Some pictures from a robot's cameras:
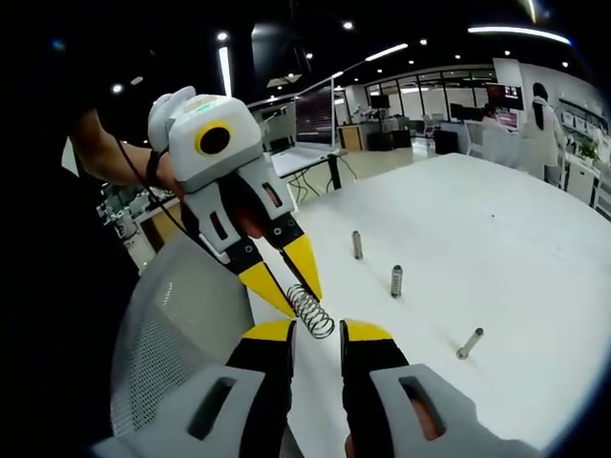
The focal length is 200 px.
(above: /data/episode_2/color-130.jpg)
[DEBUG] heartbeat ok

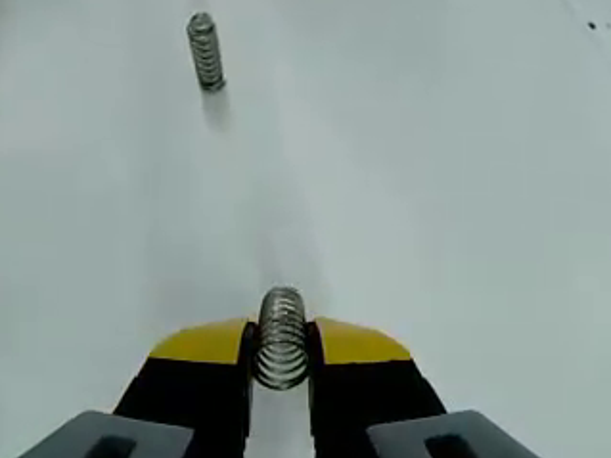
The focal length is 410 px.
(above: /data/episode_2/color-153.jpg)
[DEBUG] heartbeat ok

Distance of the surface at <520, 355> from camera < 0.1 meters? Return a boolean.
False
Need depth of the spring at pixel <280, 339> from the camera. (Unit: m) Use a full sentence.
The distance between the lens and the spring at pixel <280, 339> is 0.119 meters.
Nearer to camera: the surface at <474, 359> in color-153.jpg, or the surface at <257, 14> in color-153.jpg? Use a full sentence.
Between the surface at <474, 359> in color-153.jpg and the surface at <257, 14> in color-153.jpg, the one more in the foreground is the surface at <474, 359> in color-153.jpg.
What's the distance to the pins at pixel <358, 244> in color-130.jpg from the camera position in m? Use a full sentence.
From where the picture was taken, the pins at pixel <358, 244> in color-130.jpg is about 0.360 meters away.
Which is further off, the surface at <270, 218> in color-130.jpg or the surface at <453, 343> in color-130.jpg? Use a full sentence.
For the surface at <270, 218> in color-130.jpg versus the surface at <453, 343> in color-130.jpg, the deeper object is the surface at <453, 343> in color-130.jpg.
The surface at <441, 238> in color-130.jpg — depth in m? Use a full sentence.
The scene depth at the surface at <441, 238> in color-130.jpg is 0.362 meters.
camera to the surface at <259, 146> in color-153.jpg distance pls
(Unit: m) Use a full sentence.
From where the picture was taken, the surface at <259, 146> in color-153.jpg is about 0.229 meters away.
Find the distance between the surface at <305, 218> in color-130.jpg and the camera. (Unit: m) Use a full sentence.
Relative to the camera, the surface at <305, 218> in color-130.jpg sits at a depth of 0.579 meters.
